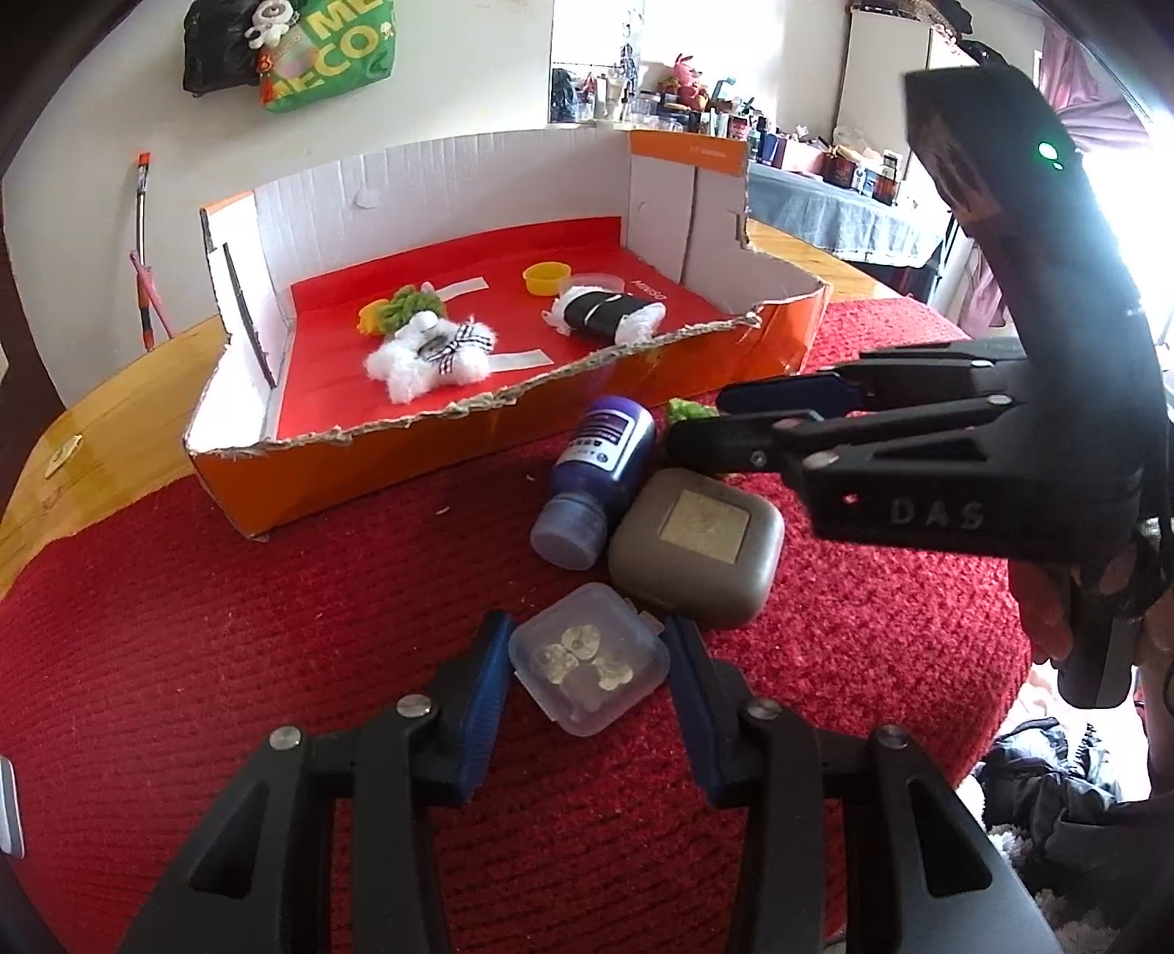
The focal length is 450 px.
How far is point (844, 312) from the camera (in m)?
0.295
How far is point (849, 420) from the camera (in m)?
0.094
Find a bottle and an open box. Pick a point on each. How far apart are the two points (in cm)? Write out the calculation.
Bottle: pixel (599, 478), depth ≈ 13.1 cm
Open box: pixel (243, 483), depth ≈ 11.6 cm
Difference across the image ≈ 11.6 cm
Depth difference = 13.1 − 11.6 = 1.5 cm
Straight-line distance = √(difference across the image² + depth difference²) = √(11.6² + 1.5²) = 11.7 cm
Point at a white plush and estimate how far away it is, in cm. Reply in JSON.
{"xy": [434, 357], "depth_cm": 18.1}
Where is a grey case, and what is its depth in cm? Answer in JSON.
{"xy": [698, 547], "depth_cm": 12.3}
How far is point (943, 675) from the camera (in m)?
0.112
